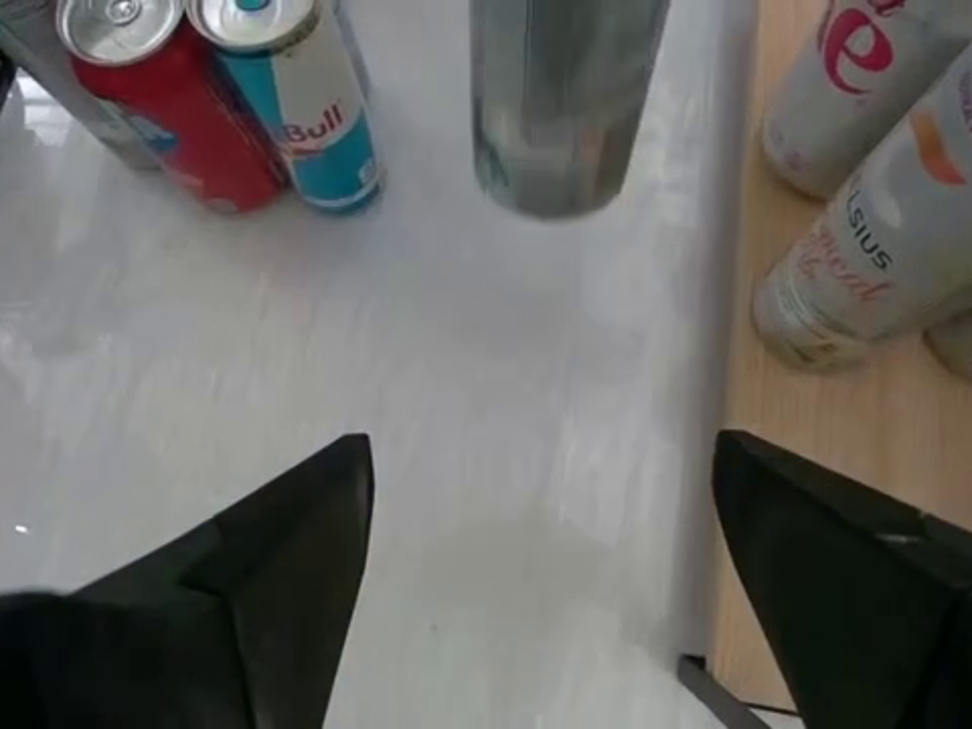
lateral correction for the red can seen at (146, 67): Left
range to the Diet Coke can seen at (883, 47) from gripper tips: 8.3 inches
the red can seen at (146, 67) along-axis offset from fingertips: 7.6 inches
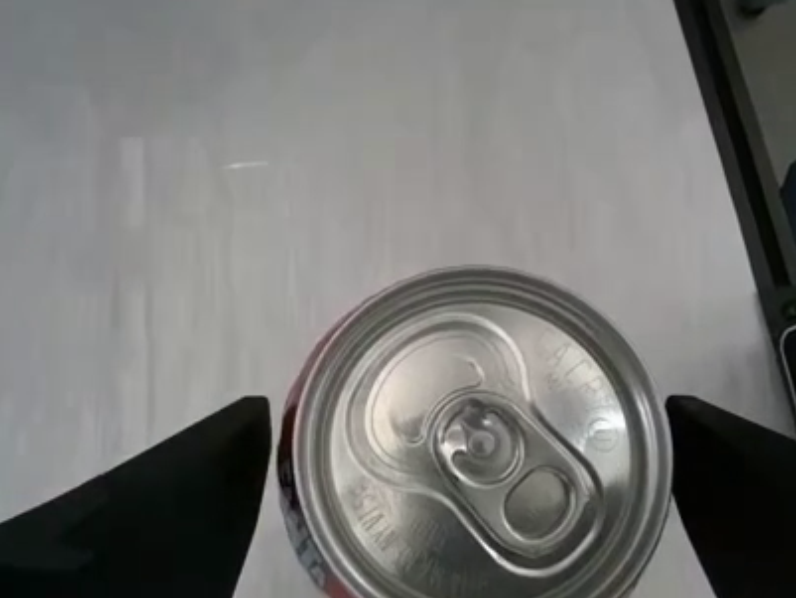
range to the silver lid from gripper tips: 0.7 inches
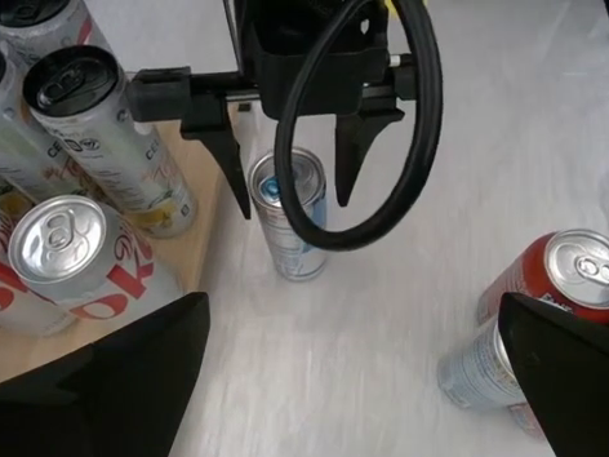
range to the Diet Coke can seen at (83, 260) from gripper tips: 6.8 inches
